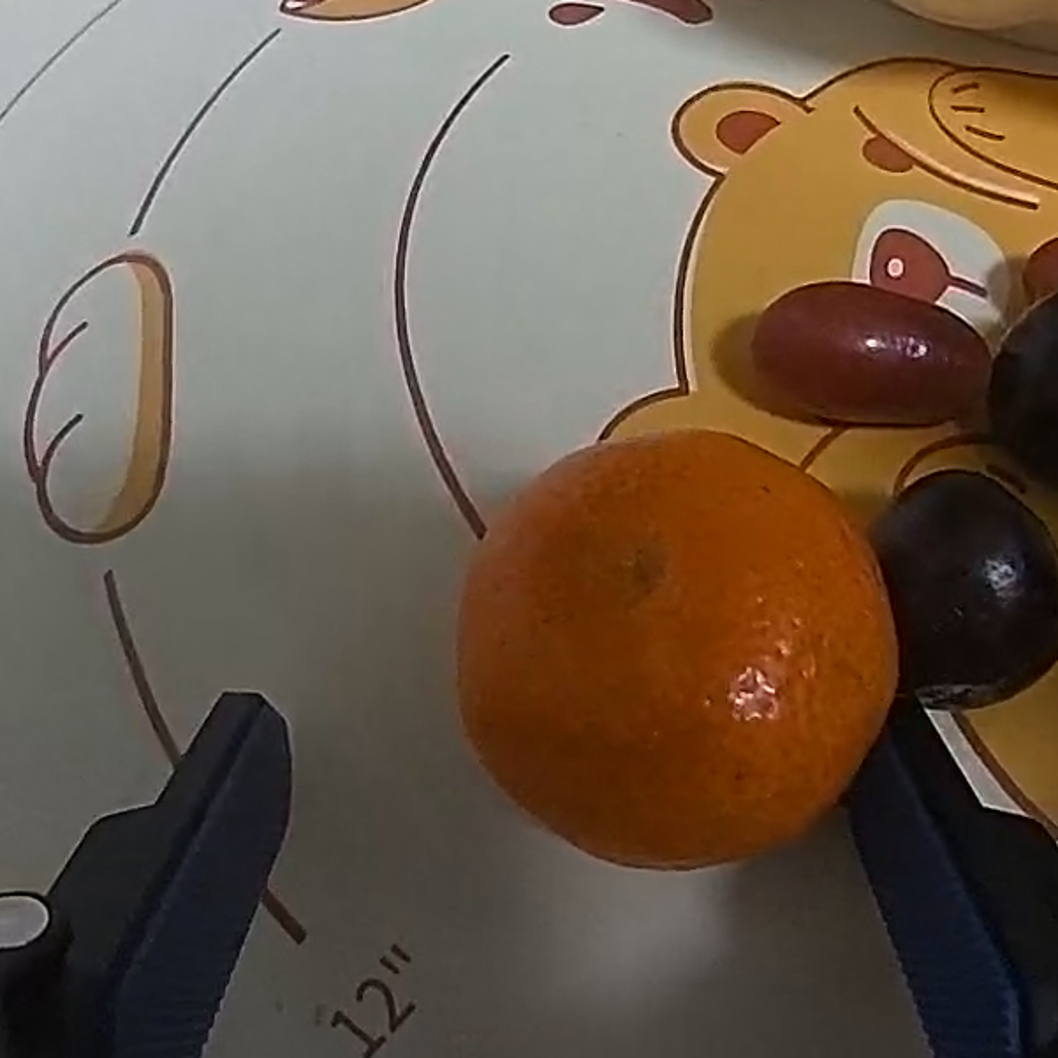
> Planning a pinch grasp on the large orange seen at column 680, row 655: how wide is it?
[A] 9.4 cm [B] 4.3 cm [C] 6.3 cm
B
> How much distance separates the camera from the large orange seen at column 680, row 655?
[A] 9.3 cm [B] 16.9 cm [C] 30.8 cm
A
> Jaw opening for the reddish oblong fruit seen at column 837, row 345, in centimeters?
1.9 cm
> How much is the distance from the reddish oblong fruit seen at column 837, row 345 to the large orange seen at column 680, row 655?
[A] 10.6 cm [B] 17.9 cm [C] 6.3 cm
C
